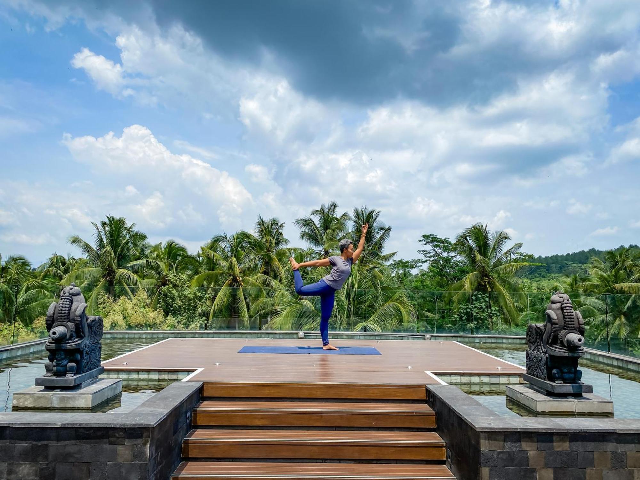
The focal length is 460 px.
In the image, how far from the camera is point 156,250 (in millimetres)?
23750

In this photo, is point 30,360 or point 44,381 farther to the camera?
point 30,360

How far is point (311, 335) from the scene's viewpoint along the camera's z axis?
38.4 feet

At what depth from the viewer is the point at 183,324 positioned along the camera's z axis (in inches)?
570

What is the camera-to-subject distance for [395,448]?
4.06 m

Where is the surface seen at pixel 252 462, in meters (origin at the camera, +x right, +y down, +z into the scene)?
(-0.59, 1.94, 3.97)

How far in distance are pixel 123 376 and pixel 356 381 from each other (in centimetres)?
306

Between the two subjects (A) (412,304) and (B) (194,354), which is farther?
(A) (412,304)

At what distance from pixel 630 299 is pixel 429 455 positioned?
9.63m

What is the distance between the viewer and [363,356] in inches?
275

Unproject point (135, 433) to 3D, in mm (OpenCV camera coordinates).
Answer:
(-1326, 1391, 3279)

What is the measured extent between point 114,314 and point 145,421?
1150 cm

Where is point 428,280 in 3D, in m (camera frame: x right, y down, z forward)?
(6.07, 2.25, 25.50)

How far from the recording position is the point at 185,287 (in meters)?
16.3

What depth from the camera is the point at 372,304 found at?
13125 mm

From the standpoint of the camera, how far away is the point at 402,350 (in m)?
8.03

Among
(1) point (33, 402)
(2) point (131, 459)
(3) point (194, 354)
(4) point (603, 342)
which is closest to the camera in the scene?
(2) point (131, 459)

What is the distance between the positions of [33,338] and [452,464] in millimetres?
10058

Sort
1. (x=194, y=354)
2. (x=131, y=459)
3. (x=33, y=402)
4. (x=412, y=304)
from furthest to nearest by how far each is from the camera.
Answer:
(x=412, y=304)
(x=194, y=354)
(x=33, y=402)
(x=131, y=459)

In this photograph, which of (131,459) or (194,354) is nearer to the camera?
(131,459)

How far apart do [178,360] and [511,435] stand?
4.67m

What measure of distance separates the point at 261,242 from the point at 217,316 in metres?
5.90

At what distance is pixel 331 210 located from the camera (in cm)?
2294
